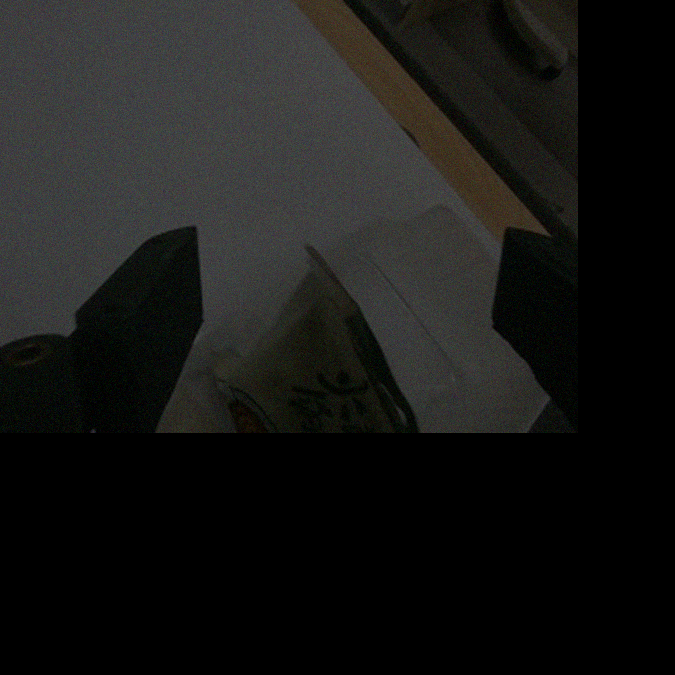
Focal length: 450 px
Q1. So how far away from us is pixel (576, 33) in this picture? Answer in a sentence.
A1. From where the picture was taken, pixel (576, 33) is about 116 cm away.

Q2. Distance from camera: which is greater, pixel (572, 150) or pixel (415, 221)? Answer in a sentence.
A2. Of pixel (572, 150) and pixel (415, 221), the one with the larger depth is pixel (572, 150).

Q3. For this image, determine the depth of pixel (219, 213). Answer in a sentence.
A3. In camera coordinates, pixel (219, 213) has a depth of 34 cm.

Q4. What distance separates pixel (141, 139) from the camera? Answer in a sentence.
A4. The camera depth at pixel (141, 139) is 34 cm.

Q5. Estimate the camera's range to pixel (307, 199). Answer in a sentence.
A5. Pixel (307, 199) has a depth from the camera of 36 cm.

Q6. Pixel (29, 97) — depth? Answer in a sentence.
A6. In camera coordinates, pixel (29, 97) has a depth of 33 cm.

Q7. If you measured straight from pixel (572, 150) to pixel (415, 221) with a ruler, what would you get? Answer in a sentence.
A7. The real-world distance between pixel (572, 150) and pixel (415, 221) is approximately 153 cm.

